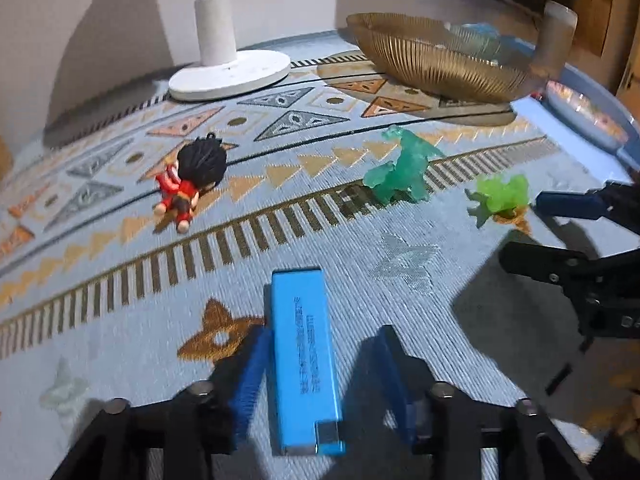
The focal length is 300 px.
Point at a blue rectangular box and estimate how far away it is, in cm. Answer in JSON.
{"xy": [305, 364], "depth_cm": 10.9}
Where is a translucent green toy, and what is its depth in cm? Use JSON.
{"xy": [388, 179], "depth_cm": 16.3}
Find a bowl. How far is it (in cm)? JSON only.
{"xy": [437, 57], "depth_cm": 20.9}
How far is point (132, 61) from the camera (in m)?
0.30
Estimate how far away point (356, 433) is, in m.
0.10
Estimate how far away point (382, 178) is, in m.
0.16
